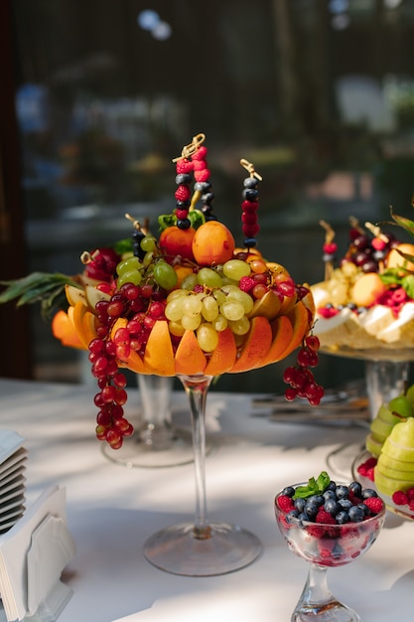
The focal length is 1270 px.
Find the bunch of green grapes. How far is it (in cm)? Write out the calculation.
Position in the image: (208, 313)
Endpoints: (165, 314), (251, 309)
Size in the image = sqrt((251 - 165)**2 + (314 - 309)**2) = 86 px
Real size ~ 8.9 cm
Distance = focal length * real size / size in the image = 1270 * 8.9 / 86 = 131.4 cm
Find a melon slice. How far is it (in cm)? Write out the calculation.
Position in the image: (254, 346)
Endpoints: (242, 371), (266, 319)
Size in the image = sqrt((266 - 242)**2 + (371 - 319)**2) = 57 px
Real size ~ 6.0 cm
Distance = focal length * real size / size in the image = 1270 * 6.0 / 57 = 133.7 cm
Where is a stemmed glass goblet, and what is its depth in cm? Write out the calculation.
Position in the image: (202, 533)
Endpoints: (196, 376), (204, 574)
Size in the image = sqrt((204 - 196)**2 + (574 - 376)**2) = 198 px
Real size ~ 22.7 cm
Distance = focal length * real size / size in the image = 1270 * 22.7 / 198 = 145.6 cm
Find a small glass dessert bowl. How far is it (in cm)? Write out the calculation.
Position in the image: (328, 538)
Endpoints: (320, 621), (328, 476)
Size in the image = sqrt((328 - 320)**2 + (621 - 476)**2) = 145 px
Real size ~ 14.1 cm
Distance = focal length * real size / size in the image = 1270 * 14.1 / 145 = 123.5 cm
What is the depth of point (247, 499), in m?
1.585
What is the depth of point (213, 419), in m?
1.928
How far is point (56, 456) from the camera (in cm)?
176.0
